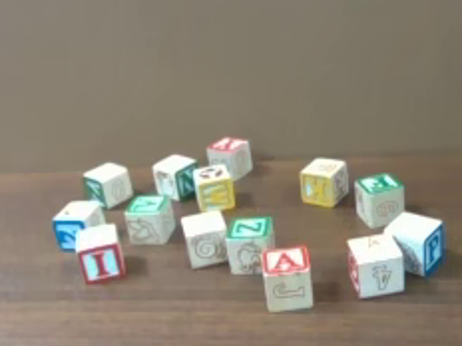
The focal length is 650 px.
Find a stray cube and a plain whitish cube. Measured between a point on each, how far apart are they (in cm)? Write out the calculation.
Stray cube: at (413, 229), depth ≈ 43.9 cm
Plain whitish cube: at (379, 273), depth ≈ 41.6 cm
Difference in the image plane ≈ 3.8 cm
Depth difference = 43.9 − 41.6 = 2.3 cm
Distance = √(difference in the image plane² + depth difference²) = √(3.8² + 2.3²) = 4.4 cm
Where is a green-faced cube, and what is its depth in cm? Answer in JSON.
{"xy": [379, 189], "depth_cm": 49.7}
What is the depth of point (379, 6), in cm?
56.8
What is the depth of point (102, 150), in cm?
67.0
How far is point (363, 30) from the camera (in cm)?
57.9
